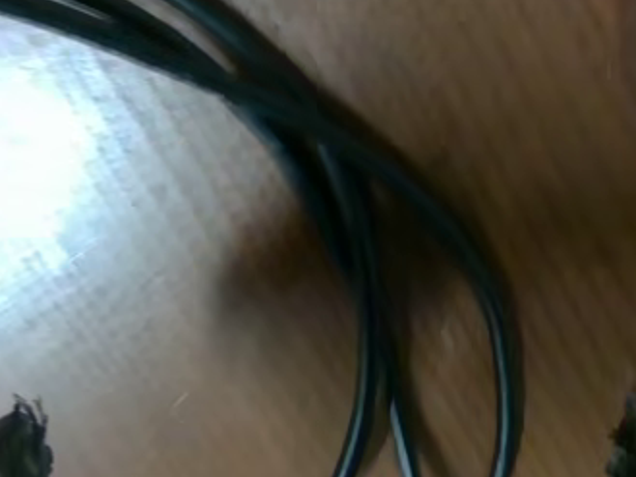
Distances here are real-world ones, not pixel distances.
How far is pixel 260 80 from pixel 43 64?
0.041 metres

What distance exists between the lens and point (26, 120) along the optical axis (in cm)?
12.1

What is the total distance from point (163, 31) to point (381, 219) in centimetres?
5.4

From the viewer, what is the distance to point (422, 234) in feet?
0.411

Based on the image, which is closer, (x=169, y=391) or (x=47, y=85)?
(x=47, y=85)

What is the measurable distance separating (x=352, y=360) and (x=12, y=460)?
0.069m

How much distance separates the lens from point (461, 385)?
0.136m

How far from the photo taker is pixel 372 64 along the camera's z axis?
0.115 meters

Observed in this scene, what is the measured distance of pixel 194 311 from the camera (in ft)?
0.436

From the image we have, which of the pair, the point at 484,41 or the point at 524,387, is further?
the point at 524,387

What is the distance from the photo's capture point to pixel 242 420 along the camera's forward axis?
14.1 cm

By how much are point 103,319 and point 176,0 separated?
6.7cm

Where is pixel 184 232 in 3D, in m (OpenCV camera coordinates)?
(-0.027, -0.001, 0.127)

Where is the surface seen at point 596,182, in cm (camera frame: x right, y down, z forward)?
(5.3, -1.1, 12.0)

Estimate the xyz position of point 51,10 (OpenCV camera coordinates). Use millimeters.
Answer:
(-48, -41, 113)

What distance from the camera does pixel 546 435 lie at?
0.139 metres

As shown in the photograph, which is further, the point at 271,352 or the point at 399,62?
the point at 271,352

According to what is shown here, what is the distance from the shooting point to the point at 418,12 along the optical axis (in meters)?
0.112

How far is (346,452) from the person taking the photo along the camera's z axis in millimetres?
141

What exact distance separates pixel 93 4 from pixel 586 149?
0.095 meters
